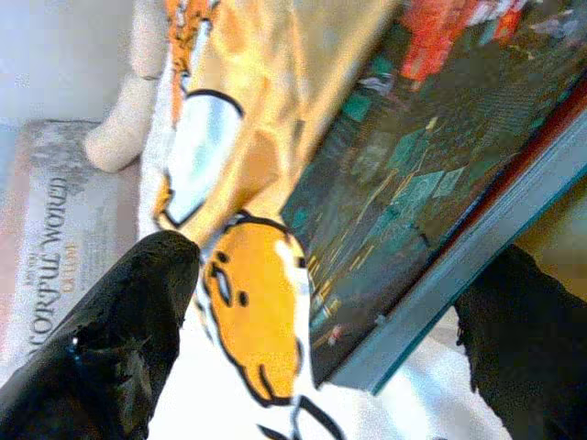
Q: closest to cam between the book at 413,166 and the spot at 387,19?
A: the book at 413,166
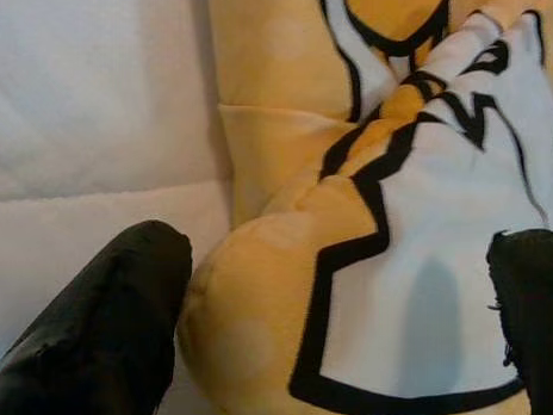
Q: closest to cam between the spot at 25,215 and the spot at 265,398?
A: the spot at 265,398
